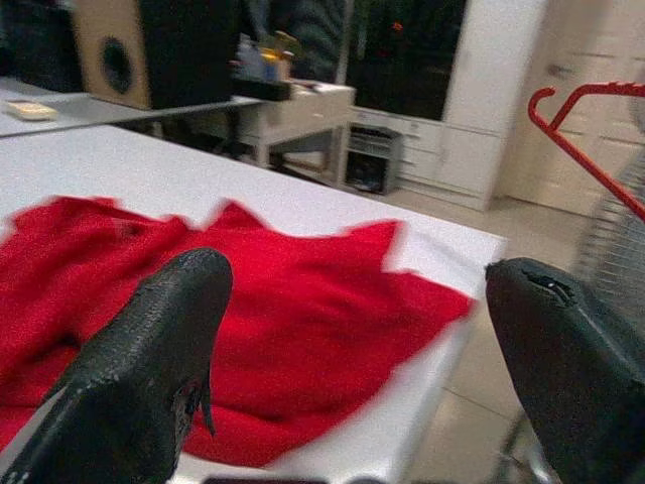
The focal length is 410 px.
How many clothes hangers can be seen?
one
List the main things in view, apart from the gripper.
cloth, tables, hanger, speaker-like box, cabinets, door, fan
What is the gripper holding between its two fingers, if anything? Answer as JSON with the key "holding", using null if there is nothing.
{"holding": null}
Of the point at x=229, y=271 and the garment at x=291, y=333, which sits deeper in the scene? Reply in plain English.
Between the point at x=229, y=271 and the garment at x=291, y=333, the more distant from the lens is the garment at x=291, y=333.
